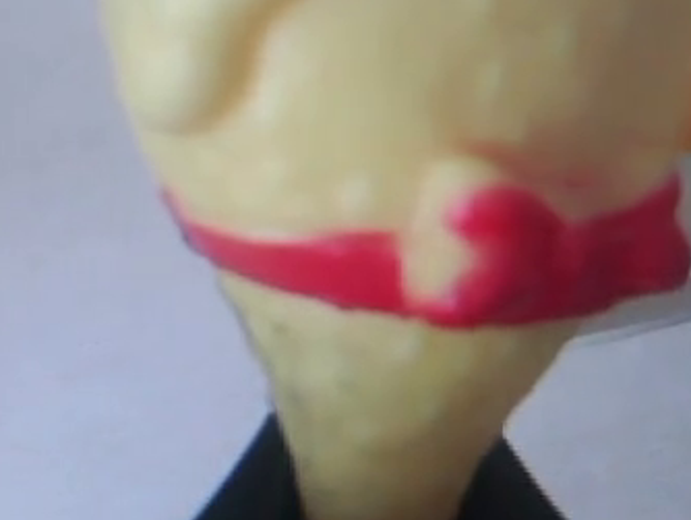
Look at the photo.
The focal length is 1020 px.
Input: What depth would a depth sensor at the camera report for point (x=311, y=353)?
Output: Point (x=311, y=353) sits about 8.1cm away.
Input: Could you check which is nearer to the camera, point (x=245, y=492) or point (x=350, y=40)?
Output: Point (x=350, y=40) is closest.
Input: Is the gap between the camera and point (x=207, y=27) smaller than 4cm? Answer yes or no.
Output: No.
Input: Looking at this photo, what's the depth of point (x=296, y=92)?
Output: Somewhere near 7.0cm.
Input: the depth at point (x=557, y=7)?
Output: That's 6.9cm.
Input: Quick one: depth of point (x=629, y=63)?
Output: I'd say 7.4cm.
